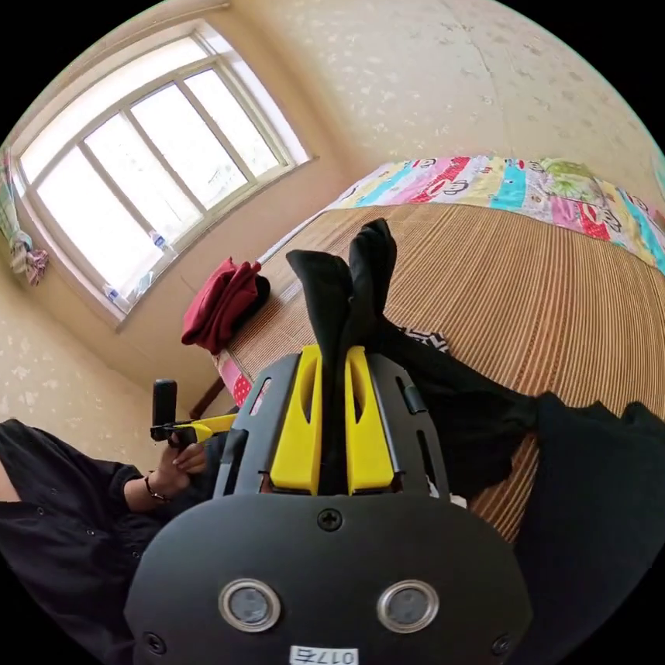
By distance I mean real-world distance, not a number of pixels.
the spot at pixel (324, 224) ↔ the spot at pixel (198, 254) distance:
1.1 m
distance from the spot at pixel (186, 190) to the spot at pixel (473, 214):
2.2 m
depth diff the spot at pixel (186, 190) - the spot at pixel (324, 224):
0.2 m
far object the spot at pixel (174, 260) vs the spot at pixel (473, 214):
the spot at pixel (174, 260)
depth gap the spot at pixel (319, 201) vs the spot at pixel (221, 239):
0.4 m
